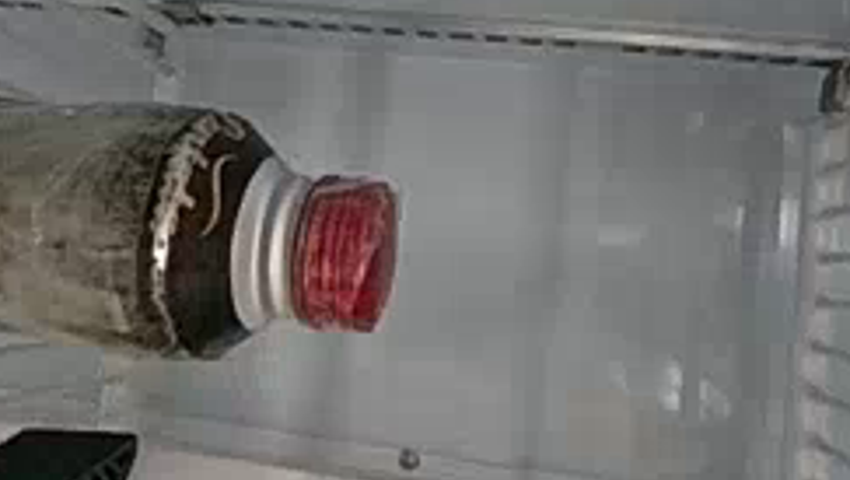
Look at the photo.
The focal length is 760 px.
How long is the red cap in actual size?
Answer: 0.035 m
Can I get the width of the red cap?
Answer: 0.024 m
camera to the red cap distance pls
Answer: 0.178 m
